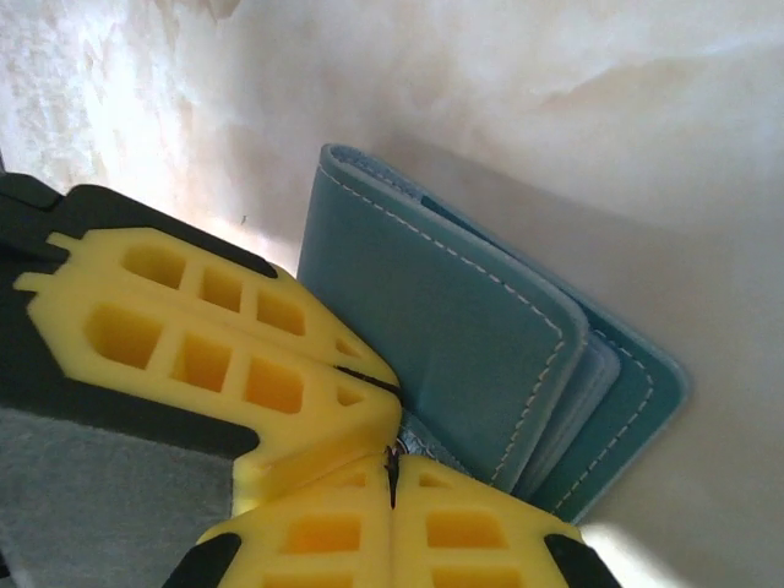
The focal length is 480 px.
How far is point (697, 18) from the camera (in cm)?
6.1
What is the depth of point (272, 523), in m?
0.066
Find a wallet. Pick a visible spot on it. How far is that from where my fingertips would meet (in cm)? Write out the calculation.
Where the fingertips would meet: at (395, 481), depth ≈ 9.3 cm
Wallet: at (532, 392), depth ≈ 7.4 cm
Ahead = object depth - fingertip depth = 7.4 - 9.3 = -1.9 cm
Right of the fingertips ≈ 2.1 cm
Down from the fingertips ≈ -2.1 cm
Distance = √(ahead² + right² + down²) = √((-1.9)² + 2.1² + (-2.1)²) = 3.5 cm
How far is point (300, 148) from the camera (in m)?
0.127
